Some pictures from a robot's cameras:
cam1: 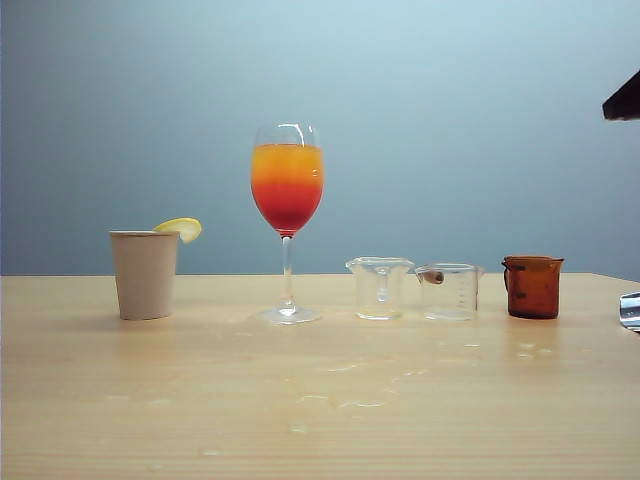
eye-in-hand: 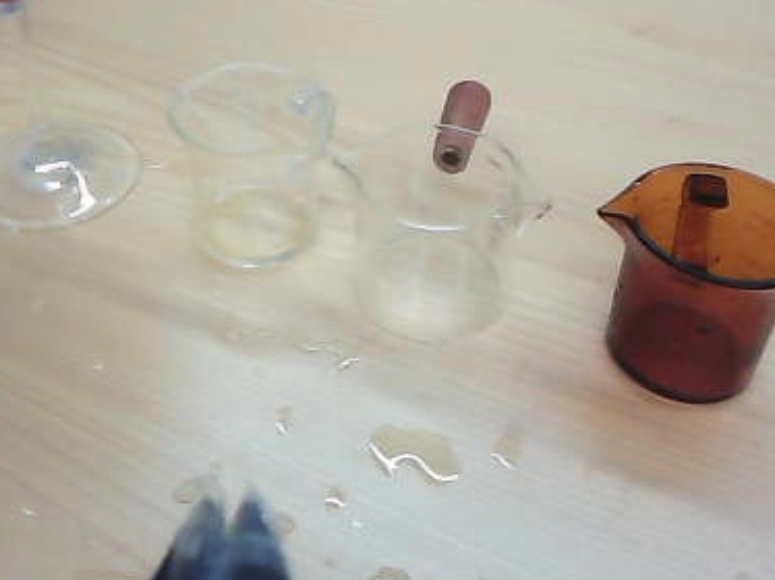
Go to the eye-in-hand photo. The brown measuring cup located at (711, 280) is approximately 6.2cm in width.
